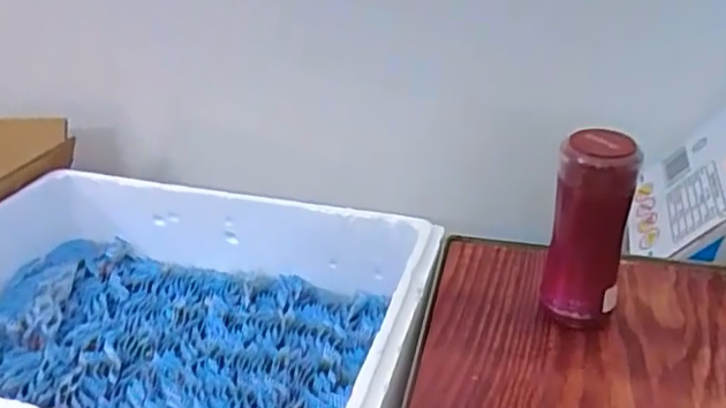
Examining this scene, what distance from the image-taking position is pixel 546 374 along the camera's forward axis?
588 mm

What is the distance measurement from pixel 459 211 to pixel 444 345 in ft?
1.875

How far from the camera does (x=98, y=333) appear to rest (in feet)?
2.574

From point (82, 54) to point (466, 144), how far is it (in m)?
0.619

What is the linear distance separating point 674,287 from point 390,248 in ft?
1.026

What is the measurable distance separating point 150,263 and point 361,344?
13.73 inches

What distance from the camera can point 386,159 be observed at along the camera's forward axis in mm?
1070

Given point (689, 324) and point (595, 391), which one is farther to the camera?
point (689, 324)

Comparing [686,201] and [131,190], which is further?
[131,190]

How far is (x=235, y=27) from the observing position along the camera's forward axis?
73.5cm

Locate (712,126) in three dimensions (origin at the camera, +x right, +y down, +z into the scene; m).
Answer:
(0.445, -0.099, 0.836)

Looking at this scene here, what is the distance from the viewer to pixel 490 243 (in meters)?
0.764

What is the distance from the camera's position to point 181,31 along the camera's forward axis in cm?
85.6

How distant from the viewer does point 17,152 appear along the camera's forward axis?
1.099 meters

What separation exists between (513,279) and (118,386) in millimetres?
444

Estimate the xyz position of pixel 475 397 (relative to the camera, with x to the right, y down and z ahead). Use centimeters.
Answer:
(9.6, 16.4, 55.9)

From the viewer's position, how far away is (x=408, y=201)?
1.187 meters

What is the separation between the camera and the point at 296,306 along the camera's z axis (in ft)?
2.764

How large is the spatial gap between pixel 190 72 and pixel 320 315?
0.371m

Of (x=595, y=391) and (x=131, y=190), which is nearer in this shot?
(x=595, y=391)

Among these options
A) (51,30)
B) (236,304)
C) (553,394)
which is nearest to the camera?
(553,394)

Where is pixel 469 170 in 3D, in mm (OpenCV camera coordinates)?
(179, -57, 1102)

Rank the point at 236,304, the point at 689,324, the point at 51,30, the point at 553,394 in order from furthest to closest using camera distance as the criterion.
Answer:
the point at 51,30 → the point at 236,304 → the point at 689,324 → the point at 553,394
